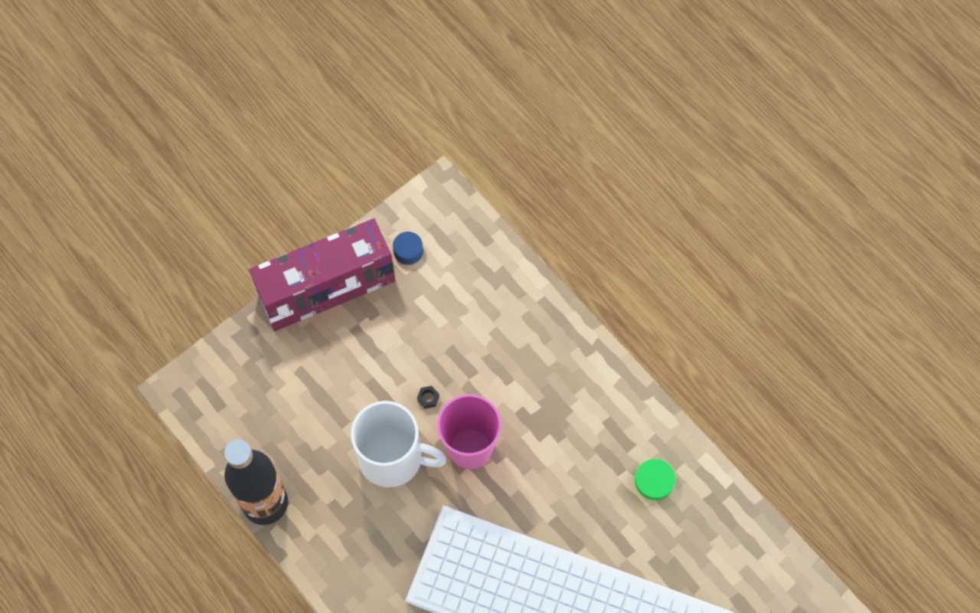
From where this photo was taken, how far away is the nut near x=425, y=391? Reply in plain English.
Estimated at 2.08 meters.
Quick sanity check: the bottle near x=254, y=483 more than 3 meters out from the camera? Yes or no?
no
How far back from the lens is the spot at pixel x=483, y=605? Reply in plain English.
Looks like 1.97 meters.
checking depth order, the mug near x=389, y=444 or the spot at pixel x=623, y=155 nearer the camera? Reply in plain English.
The mug near x=389, y=444.
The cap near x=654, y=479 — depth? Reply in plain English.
Maybe 2.03 meters.
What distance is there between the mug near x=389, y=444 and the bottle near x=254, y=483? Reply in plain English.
Around 0.24 meters.
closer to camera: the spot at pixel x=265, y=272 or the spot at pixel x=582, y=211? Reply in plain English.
That would be the spot at pixel x=265, y=272.
